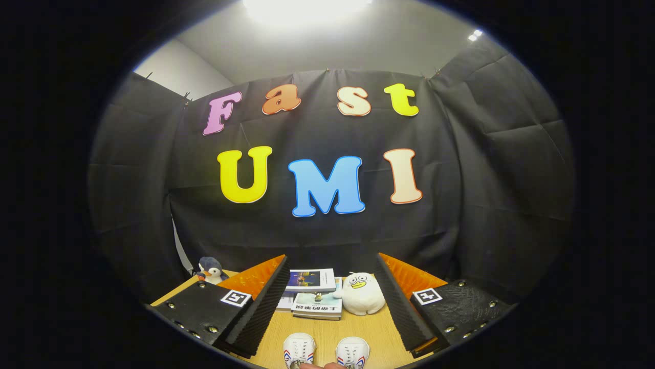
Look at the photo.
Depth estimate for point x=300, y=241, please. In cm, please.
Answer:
Close to 81.8 centimetres.
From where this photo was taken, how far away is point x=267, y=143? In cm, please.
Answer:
I'd estimate 84.0 centimetres.
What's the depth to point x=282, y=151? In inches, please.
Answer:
Looks like 33.0 inches.
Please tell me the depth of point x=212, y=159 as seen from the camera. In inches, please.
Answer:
32.7 inches or so.
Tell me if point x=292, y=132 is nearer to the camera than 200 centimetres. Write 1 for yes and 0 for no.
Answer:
1
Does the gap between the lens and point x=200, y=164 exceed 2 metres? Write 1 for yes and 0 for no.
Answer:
0
